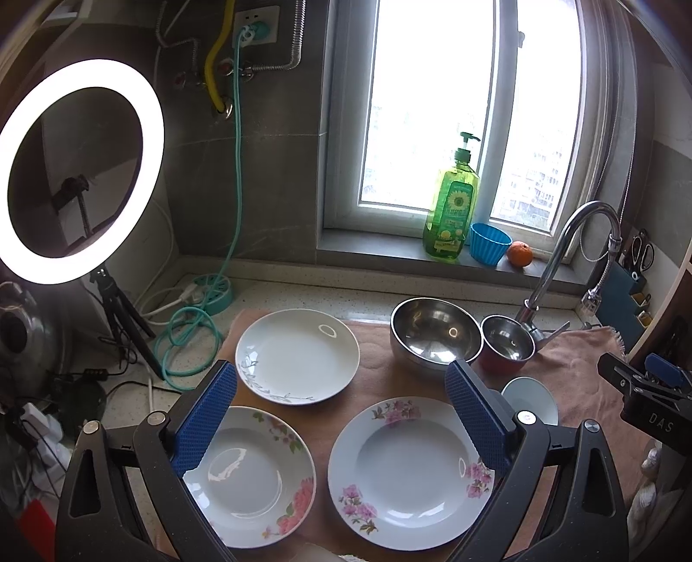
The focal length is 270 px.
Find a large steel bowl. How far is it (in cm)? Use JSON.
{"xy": [435, 334], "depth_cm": 40.4}
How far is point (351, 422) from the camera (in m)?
0.291
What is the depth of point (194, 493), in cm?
19.9
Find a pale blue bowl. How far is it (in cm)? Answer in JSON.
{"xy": [534, 398], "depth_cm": 28.9}
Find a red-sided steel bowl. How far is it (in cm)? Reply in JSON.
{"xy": [507, 344], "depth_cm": 40.5}
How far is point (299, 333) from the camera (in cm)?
43.1
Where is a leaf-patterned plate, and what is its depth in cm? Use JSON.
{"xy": [299, 356], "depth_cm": 39.7}
